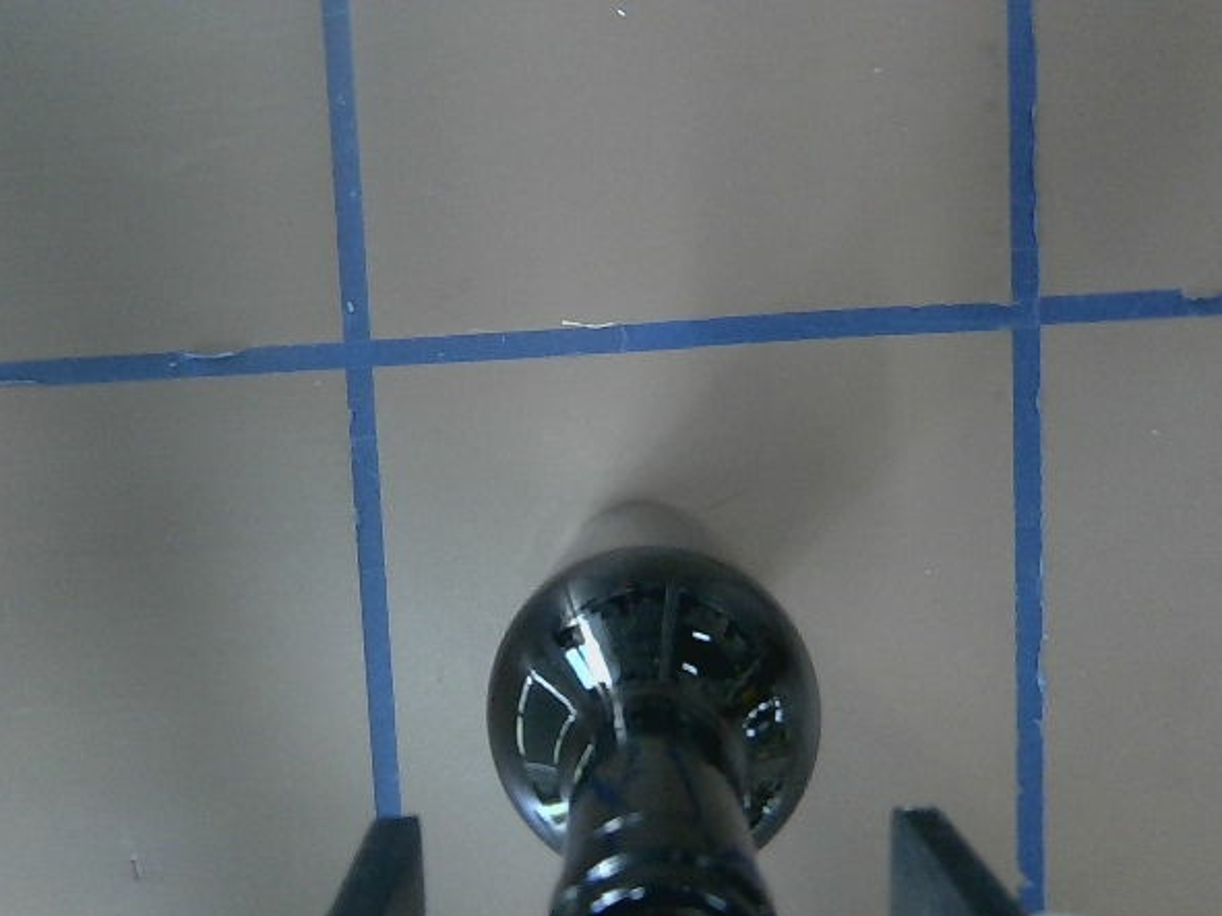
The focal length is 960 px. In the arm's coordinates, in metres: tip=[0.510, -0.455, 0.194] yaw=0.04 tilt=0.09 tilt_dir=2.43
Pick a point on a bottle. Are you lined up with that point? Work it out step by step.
Bottle: at (656, 716)
Going straight down, the gripper lands at: (654, 848)
Gap right in the image ≈ 0.001 m
Gap up in the image ≈ 0.018 m
Image right, in the arm's axes = (cos(yaw), sin(yaw)) = (cos(0.04), sin(0.04)) = (0.999, 0.040)
Image up, in the arm's axes = (-sin(yaw), cos(yaw)) = (-0.040, 0.999)
Move = gap right * image right + gap up * image up = 0.001 * (0.999, 0.040) + 0.018 * (-0.040, 0.999) = (0.000, 0.018) m
Target = tip + move = (0.510, -0.455) + (0.000, 0.018) = (0.510, -0.437) m
Length of the move = sqrt(0.000^2 + 0.018^2) = 0.018 m
Lined up (within 0.02 m)? 0.018 < 0.02, so yes
